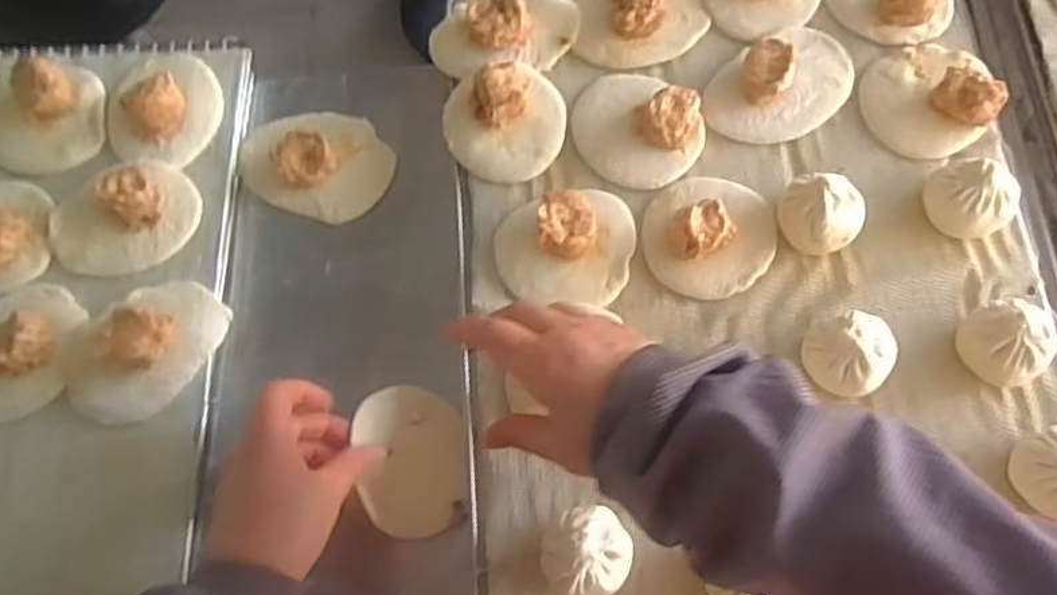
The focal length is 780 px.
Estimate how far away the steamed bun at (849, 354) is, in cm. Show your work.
Edge pixels: (800, 353), (898, 353)
Physical size ≈ 6.3 cm
Apparent size = 898 − 800 = 98 px
Distance = focal length × physical size / apparent size = 780 × 6.3 / 98 = 50.1 cm
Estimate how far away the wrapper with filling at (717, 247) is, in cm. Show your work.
Edge pixels: (640, 238), (778, 238)
Physical size ≈ 9.3 cm
Apparent size = 778 − 640 = 138 px
Distance = focal length × physical size / apparent size = 780 × 9.3 / 138 = 52.6 cm
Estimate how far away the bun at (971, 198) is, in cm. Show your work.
Edge pixels: (921, 197), (1020, 197)
Physical size ≈ 6.6 cm
Apparent size = 1020 − 921 = 99 px
Distance = focal length × physical size / apparent size = 780 × 6.6 / 99 = 52.0 cm
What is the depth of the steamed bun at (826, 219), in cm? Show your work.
Edge pixels: (776, 214), (866, 214)
Physical size ≈ 6.0 cm
Apparent size = 866 − 776 = 90 px
Distance = focal length × physical size / apparent size = 780 × 6.0 / 90 = 52.0 cm
